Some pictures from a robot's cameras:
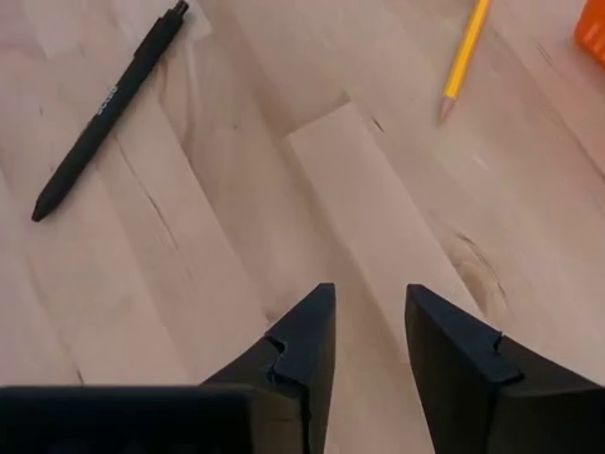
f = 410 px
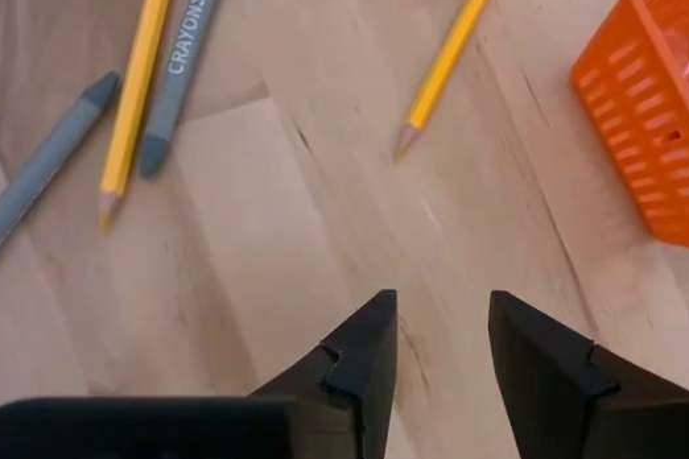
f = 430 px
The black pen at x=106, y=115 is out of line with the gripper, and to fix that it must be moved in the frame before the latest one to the right.
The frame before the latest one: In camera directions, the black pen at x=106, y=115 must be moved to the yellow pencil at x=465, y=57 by 19.3 centimeters to the right, 3.1 centimeters up and 0.0 centimeters forward.
